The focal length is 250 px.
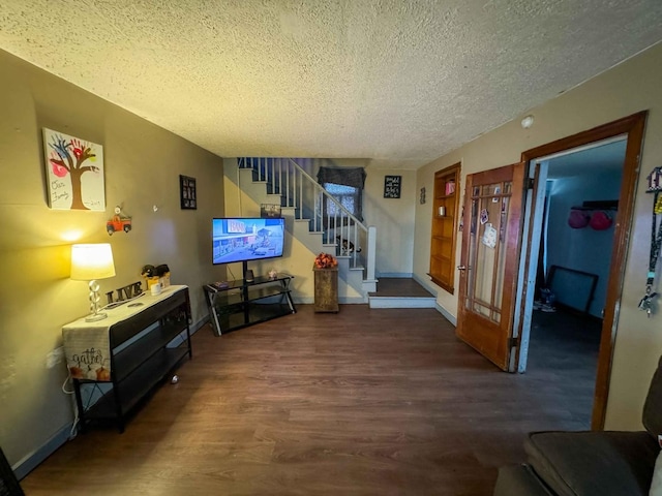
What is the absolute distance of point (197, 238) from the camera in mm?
3406

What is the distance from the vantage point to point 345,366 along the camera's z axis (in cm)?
257

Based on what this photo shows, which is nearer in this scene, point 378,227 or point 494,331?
point 494,331

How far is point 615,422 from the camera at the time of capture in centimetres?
153

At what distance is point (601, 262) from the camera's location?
3744 millimetres

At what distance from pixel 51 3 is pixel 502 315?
3666mm

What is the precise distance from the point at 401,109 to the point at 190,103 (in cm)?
175

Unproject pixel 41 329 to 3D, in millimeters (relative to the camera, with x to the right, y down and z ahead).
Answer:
(-1788, 502, 1561)

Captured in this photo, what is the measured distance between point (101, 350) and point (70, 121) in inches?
61.9

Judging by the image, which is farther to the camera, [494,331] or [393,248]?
[393,248]

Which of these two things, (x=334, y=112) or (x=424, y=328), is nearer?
(x=334, y=112)

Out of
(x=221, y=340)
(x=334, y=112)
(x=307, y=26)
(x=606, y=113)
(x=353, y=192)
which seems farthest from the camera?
(x=353, y=192)

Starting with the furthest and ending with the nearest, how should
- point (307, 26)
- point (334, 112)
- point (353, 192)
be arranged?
point (353, 192) > point (334, 112) > point (307, 26)

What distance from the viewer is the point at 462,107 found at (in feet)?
6.98

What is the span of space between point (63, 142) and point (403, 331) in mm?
3697

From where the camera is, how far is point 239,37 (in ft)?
4.26

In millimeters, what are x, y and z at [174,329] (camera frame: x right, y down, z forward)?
(-1556, 806, 2506)

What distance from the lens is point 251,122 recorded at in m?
2.47

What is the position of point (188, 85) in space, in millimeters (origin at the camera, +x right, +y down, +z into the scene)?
(-995, -1139, 1765)

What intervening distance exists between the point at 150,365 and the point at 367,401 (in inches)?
77.9

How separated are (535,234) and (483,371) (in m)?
1.41

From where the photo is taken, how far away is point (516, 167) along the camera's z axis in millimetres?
2309

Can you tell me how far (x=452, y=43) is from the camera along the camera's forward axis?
133 cm
